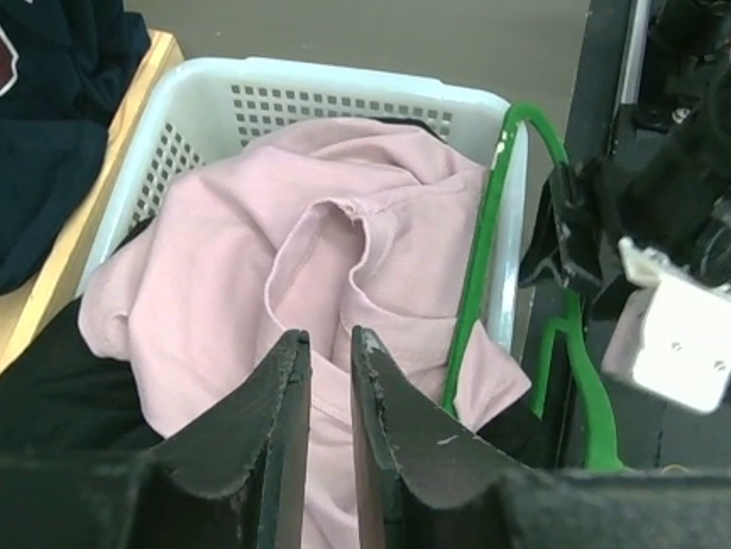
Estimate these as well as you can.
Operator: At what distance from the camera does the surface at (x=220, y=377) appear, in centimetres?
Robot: It's roughly 35.7 cm from the lens.
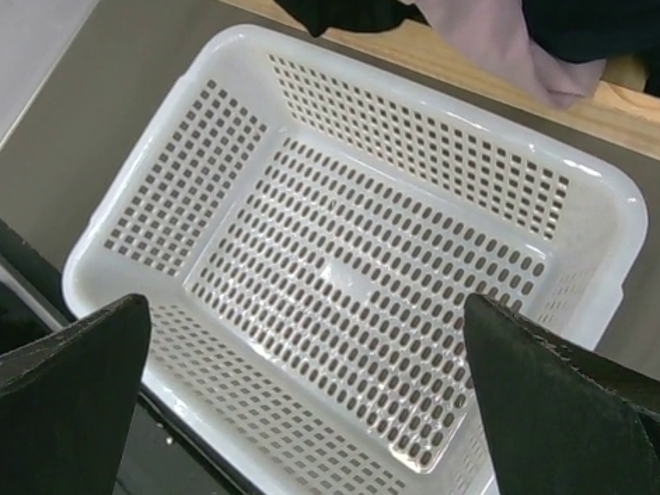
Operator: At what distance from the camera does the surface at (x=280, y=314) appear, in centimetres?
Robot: It's roughly 46.2 cm from the lens.
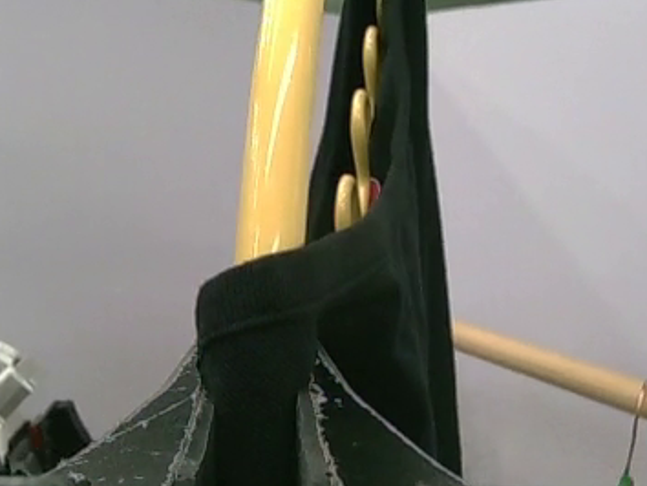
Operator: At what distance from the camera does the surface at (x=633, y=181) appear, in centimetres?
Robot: It's roughly 84.0 cm from the lens.
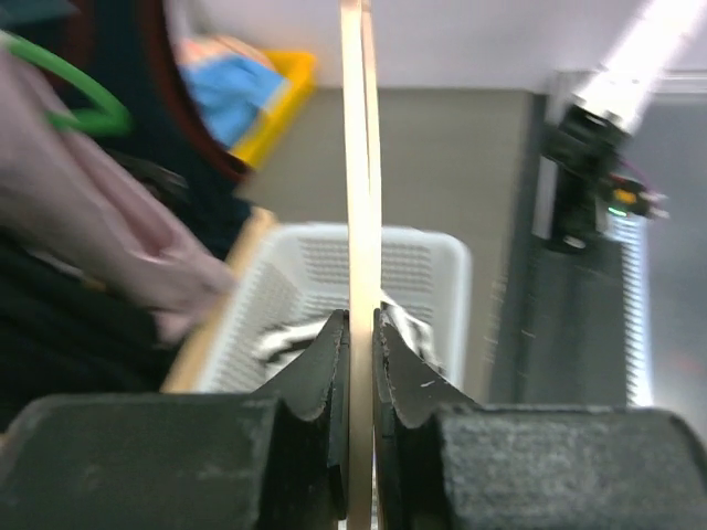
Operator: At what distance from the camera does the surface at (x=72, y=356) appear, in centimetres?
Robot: It's roughly 36.2 cm from the lens.
